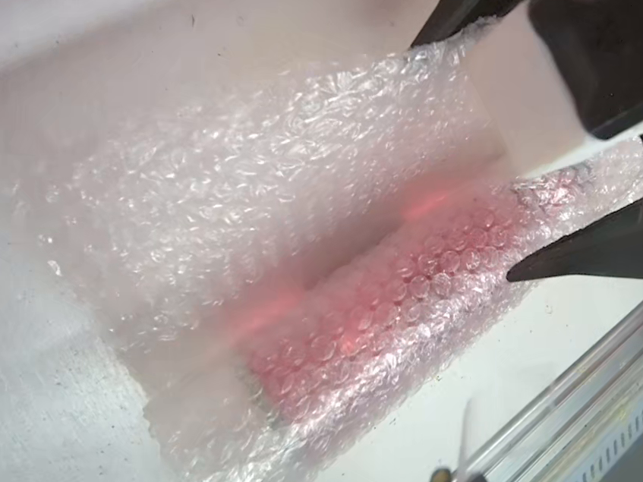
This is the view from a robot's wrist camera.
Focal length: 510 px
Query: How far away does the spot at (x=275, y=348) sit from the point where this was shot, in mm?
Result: Roughly 212 mm from the viewpoint.
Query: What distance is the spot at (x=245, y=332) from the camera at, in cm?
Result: 24.7 cm.
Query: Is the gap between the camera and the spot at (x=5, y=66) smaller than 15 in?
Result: yes
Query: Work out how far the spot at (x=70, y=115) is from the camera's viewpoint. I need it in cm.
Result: Its depth is about 20.1 cm.
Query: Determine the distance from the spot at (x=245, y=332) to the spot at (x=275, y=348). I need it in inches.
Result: I'd say 1.5 in.
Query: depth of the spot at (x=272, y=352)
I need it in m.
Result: Approximately 0.212 m.
